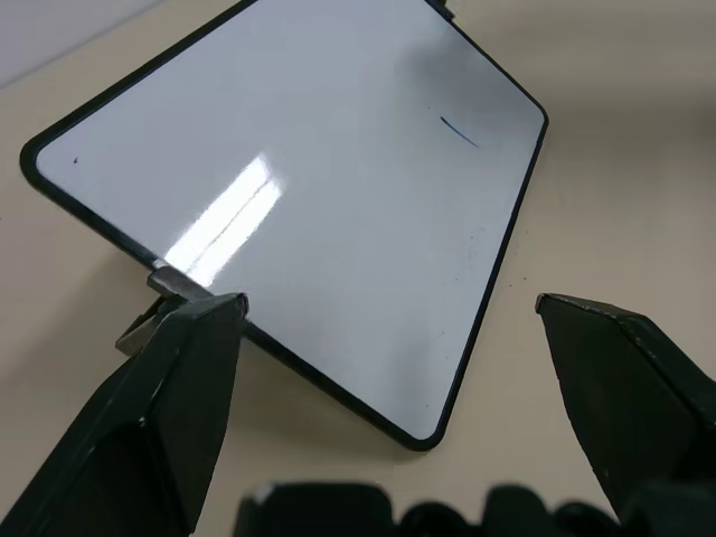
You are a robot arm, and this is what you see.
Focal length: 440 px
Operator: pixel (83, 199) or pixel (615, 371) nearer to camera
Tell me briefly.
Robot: Pixel (615, 371) is in front.
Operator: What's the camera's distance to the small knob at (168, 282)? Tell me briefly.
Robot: 15.4 cm from the camera.
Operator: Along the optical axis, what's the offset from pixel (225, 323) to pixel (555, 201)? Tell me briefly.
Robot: Pixel (555, 201) sits 18.9 cm further back.
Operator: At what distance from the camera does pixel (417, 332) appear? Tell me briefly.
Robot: It's about 20.4 cm away.
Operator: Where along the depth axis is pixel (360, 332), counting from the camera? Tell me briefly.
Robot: Maybe 19.0 cm.
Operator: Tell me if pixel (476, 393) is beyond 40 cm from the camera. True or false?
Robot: False
